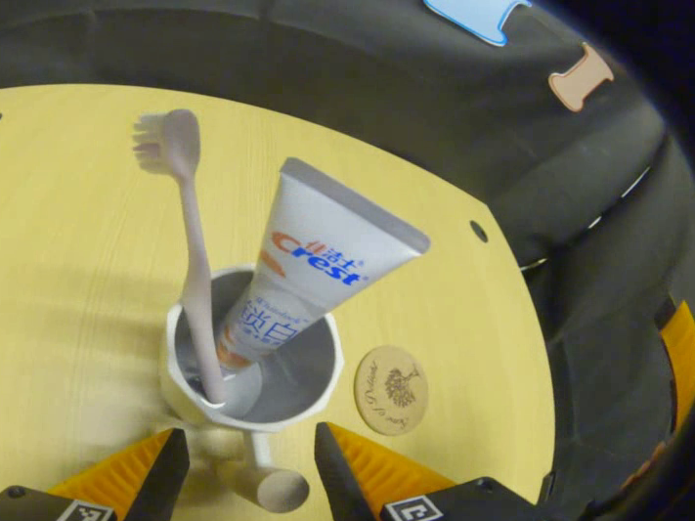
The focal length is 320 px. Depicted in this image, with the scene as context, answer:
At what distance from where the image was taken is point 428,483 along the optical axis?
0.083m

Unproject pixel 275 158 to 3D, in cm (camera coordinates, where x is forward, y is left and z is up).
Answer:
(38.0, 8.5, 15.2)

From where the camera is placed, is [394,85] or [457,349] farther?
[394,85]

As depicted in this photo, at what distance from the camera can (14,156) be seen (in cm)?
17.7

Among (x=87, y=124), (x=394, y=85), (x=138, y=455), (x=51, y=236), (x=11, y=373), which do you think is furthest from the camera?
(x=394, y=85)

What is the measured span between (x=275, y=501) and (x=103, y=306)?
0.190m

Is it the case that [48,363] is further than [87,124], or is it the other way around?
[87,124]

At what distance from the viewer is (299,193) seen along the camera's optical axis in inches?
3.24

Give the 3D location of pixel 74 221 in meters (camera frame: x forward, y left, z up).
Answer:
(0.191, 0.225, 0.049)

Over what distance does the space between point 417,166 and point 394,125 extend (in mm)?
121

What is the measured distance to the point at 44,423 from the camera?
9.9 cm

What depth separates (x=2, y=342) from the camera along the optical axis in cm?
10.6

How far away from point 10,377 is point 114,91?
0.483m

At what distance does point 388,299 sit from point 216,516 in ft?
0.919

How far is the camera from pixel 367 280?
0.098 m

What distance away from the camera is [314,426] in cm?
21.1

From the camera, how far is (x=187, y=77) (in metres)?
0.394

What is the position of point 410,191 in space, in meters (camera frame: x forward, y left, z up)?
(0.526, -0.113, 0.135)

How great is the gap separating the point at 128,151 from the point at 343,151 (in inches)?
12.91

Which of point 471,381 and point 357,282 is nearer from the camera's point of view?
point 357,282

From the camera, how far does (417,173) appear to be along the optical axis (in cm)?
60.3

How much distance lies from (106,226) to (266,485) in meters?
0.252

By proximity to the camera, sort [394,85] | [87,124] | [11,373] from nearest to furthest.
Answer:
1. [11,373]
2. [87,124]
3. [394,85]
